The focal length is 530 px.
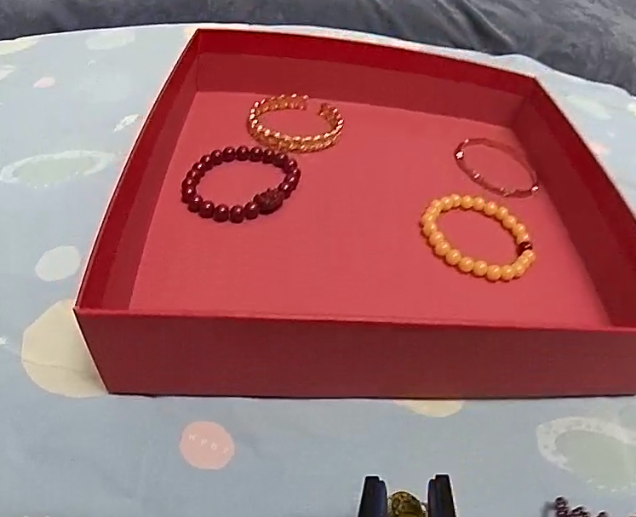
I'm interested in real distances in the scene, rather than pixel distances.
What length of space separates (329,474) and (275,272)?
0.097 metres

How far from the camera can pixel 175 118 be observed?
0.291 m

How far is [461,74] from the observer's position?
1.139 ft

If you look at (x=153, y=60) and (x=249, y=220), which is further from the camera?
(x=153, y=60)

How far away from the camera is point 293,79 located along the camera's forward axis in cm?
34.9

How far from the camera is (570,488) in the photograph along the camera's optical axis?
0.176 metres

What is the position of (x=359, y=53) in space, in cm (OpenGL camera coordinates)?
(2.4, 14.0, -33.8)

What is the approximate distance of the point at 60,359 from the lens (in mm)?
194

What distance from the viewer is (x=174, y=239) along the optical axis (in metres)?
0.246

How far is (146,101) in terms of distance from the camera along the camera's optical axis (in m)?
0.341

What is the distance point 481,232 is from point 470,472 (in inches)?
5.59

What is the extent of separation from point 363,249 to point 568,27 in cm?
91.2

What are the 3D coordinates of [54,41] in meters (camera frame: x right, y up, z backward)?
(-0.250, 0.211, -0.419)

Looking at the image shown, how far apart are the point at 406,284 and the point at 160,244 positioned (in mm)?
118

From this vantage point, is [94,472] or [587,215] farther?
[587,215]

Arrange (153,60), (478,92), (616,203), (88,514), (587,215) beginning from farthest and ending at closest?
(153,60)
(478,92)
(587,215)
(616,203)
(88,514)

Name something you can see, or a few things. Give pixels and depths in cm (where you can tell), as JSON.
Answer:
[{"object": "red tray", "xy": [389, 360], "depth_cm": 17.6}, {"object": "dark red bead bracelet", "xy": [242, 186]}, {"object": "orange bead bracelet", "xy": [476, 237]}, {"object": "gold chain bangle", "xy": [295, 123]}, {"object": "thin red bangle", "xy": [495, 166]}]

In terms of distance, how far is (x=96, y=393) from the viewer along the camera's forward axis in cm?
18.5
